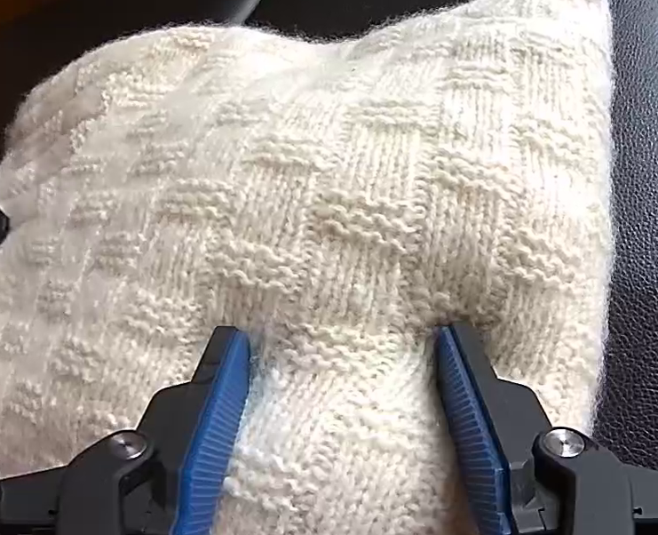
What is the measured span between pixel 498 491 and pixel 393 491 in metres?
0.03

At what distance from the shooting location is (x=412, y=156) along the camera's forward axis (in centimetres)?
12.8

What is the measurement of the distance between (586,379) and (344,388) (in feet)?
0.18

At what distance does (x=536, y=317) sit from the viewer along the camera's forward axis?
11.2cm

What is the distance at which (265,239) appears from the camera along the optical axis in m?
0.13

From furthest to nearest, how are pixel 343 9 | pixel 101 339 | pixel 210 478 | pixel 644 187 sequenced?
pixel 343 9
pixel 644 187
pixel 101 339
pixel 210 478

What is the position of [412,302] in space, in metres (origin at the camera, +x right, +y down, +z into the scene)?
(0.018, 0.008, 0.119)

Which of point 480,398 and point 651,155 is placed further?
point 651,155

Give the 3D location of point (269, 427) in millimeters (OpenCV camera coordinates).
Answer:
(-12, 33, 111)

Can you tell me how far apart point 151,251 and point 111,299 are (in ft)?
0.06

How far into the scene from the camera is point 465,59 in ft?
0.47

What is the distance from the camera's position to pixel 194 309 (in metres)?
0.13

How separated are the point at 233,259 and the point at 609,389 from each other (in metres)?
0.13

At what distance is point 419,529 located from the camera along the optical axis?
0.10 metres

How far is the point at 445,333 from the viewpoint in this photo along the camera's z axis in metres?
0.11

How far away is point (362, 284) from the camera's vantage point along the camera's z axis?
12.1cm

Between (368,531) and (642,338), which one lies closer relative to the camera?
(368,531)

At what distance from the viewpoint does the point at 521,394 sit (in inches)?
3.73

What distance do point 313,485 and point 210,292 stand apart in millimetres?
55

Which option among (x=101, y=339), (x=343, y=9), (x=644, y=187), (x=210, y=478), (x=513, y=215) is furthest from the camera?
(x=343, y=9)

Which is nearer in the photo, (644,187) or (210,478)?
(210,478)

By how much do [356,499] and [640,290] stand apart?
0.434 feet

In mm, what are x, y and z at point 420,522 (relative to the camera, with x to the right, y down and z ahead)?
(17, 49, 96)
